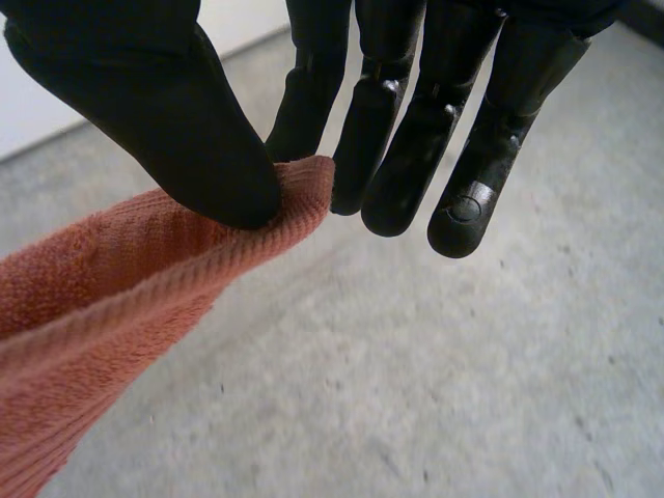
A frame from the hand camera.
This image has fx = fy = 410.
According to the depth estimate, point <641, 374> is 68.2 centimeters from the camera.
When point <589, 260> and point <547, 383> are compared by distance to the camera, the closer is point <547, 383>.
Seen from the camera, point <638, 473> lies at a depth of 61.5 centimeters.
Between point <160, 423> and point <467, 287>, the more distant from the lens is point <467, 287>.
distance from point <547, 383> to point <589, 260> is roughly 26.5 centimeters
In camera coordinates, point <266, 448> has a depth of 61.1 centimeters.
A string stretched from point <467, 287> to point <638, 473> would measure 36.8 centimeters.
